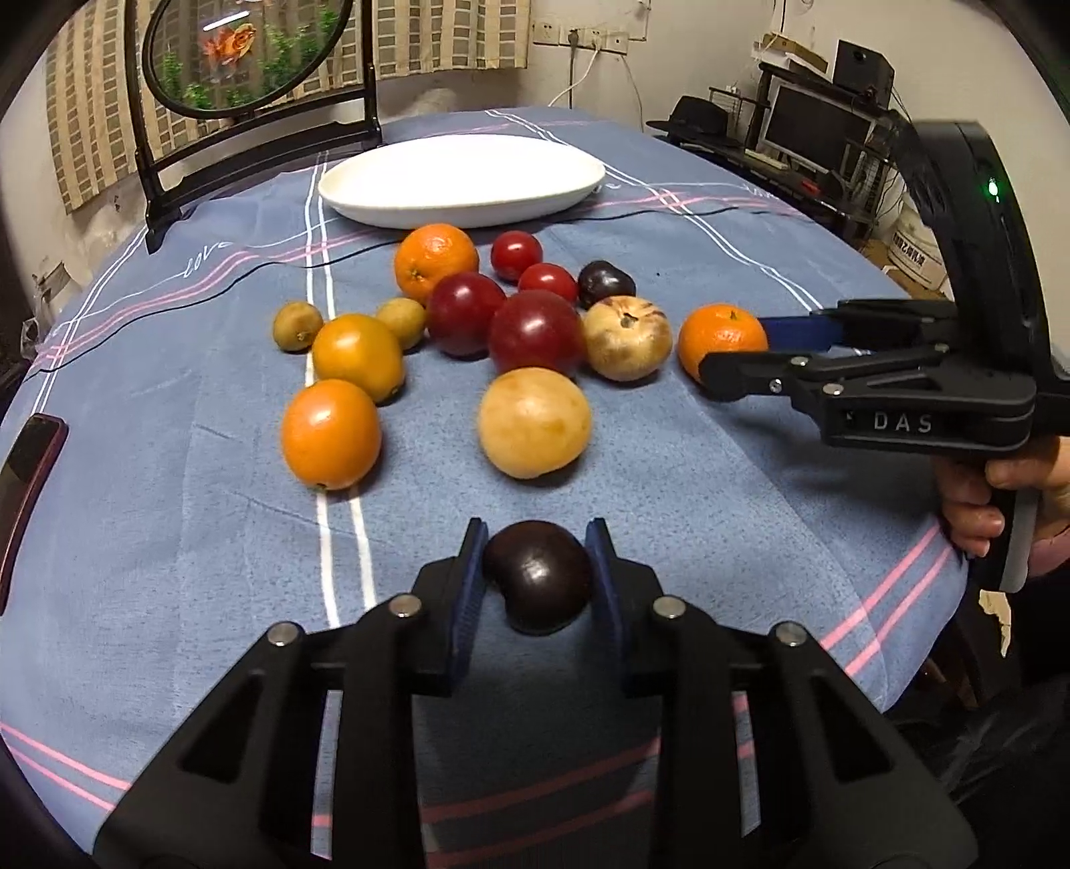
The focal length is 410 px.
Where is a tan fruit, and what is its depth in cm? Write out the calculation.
Location: (533, 424)
Edge pixels: (479, 441), (586, 400)
Size in pixels = √((586 − 479)² + (441 − 400)²) = 115 px
Actual size ≈ 3.8 cm
Distance from the camera = focal length × actual size ÷ size in pixels = 410 × 3.8 ÷ 115 = 13.5 cm
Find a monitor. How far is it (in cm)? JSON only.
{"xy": [811, 128], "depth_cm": 90.1}
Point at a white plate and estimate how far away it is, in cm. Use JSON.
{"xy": [469, 182], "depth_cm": 33.8}
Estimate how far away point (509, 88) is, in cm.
93.9
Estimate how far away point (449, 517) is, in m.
0.136
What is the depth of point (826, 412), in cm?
10.1
